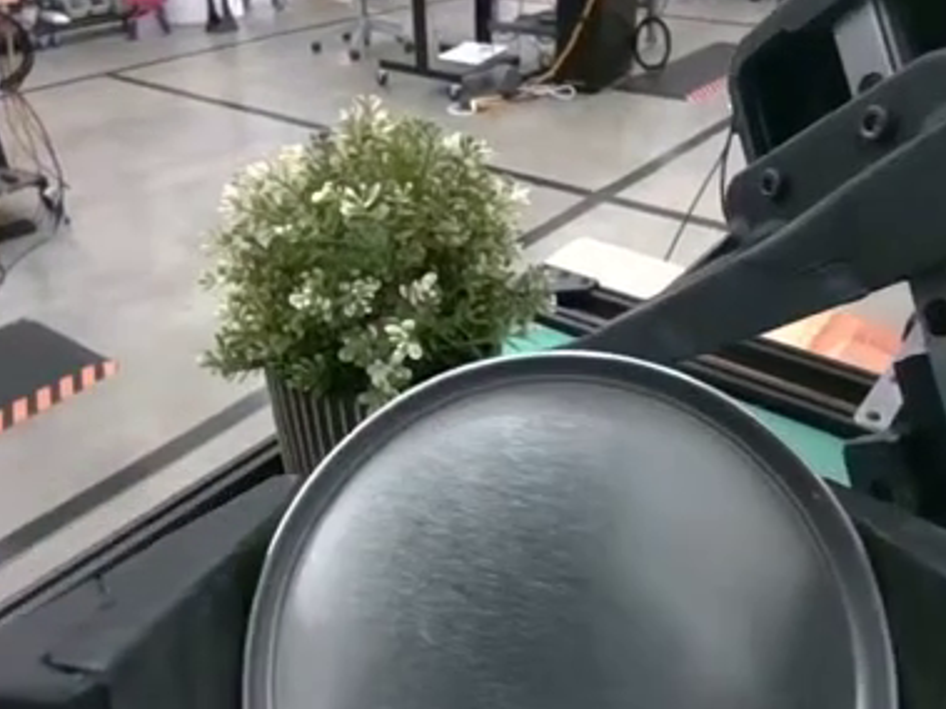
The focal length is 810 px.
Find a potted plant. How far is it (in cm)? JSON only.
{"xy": [368, 273], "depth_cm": 36.6}
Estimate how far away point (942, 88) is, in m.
0.114
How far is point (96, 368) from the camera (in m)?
2.243
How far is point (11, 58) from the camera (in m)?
3.528
